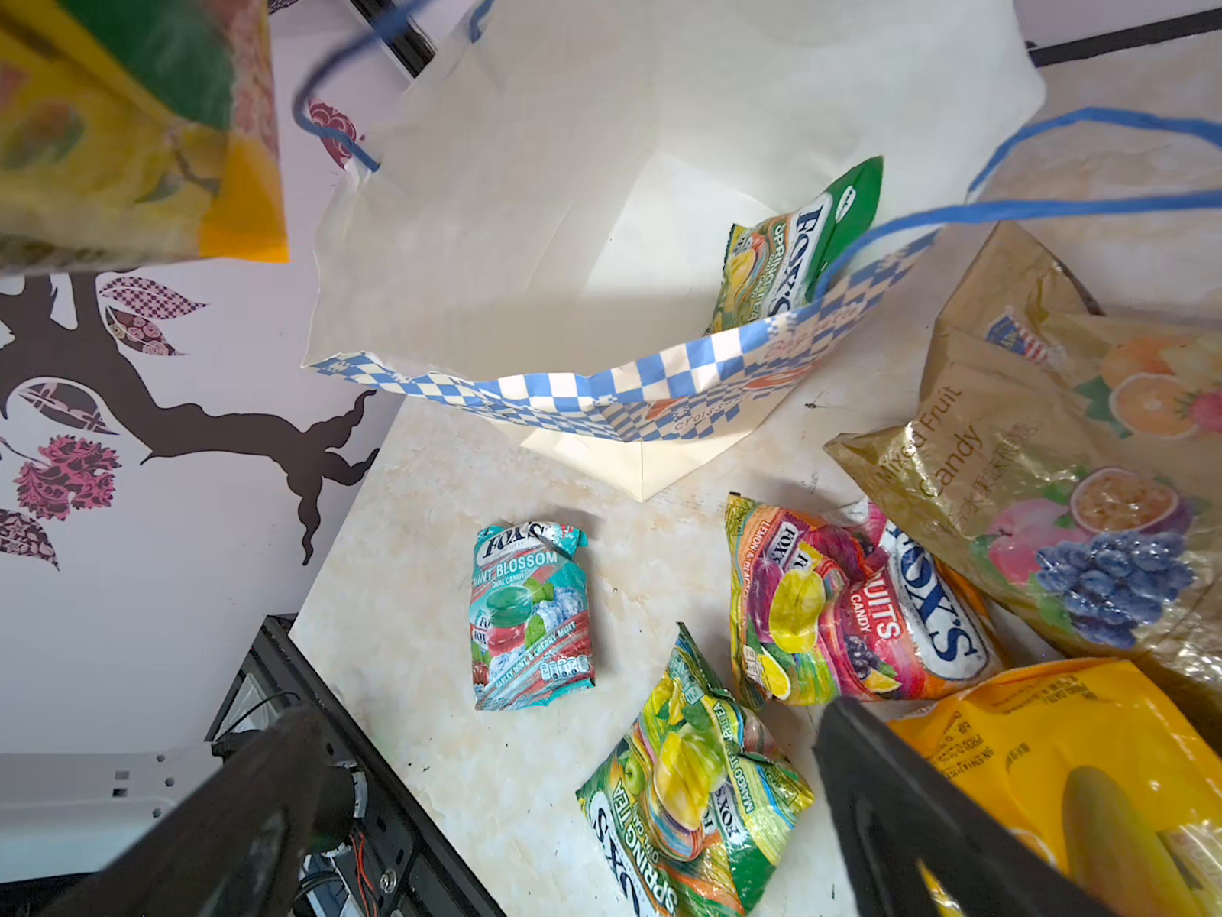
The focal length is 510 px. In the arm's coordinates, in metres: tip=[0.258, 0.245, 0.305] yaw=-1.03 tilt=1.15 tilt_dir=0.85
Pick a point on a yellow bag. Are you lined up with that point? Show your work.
Yellow bag: at (1094, 778)
Going straight down, the gripper lands at: (848, 773)
Gap right in the picture ≈ 0.097 m
Gap up in the picture ≈ -0.005 m
Picture right, in the arm's axes = (cos(yaw), sin(yaw)) = (cos(-1.03), sin(-1.03)) = (0.515, -0.857)
Picture up, in the arm's axes = (-sin(yaw), cos(yaw)) = (0.857, 0.515)
Move = gap right × picture right + gap up × picture up = 0.097 × (0.515, -0.857) + (-0.005) × (0.857, 0.515) = (0.046, -0.086) m
Goal = tip + move = (0.258, 0.245) + (0.046, -0.086) = (0.304, 0.159) m
Length of the move = √(0.046² + (-0.086)²) = 0.098 m
Lined up (within 0.02 m)? 0.098 ≥ 0.02, so no
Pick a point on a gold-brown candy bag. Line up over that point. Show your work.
Gold-brown candy bag: at (1087, 476)
Going straight down, the gripper lands at: (848, 773)
Gap right in the picture ≈ 0.139 m
Gap up in the picture ≈ 0.097 m
Picture right, in the arm's axes = (cos(yaw), sin(yaw)) = (cos(-1.03), sin(-1.03)) = (0.515, -0.857)
Picture up, in the arm's axes = (-sin(yaw), cos(yaw)) = (0.857, 0.515)
Move = gap right × picture right + gap up × picture up = 0.139 × (0.515, -0.857) + 0.097 × (0.857, 0.515) = (0.155, -0.069) m
Goal = tip + move = (0.258, 0.245) + (0.155, -0.069) = (0.413, 0.176) m
Length of the move = √(0.155² + (-0.069)²) = 0.170 m
Already lined up (within 0.02 m)? 0.170 ≥ 0.02, so no
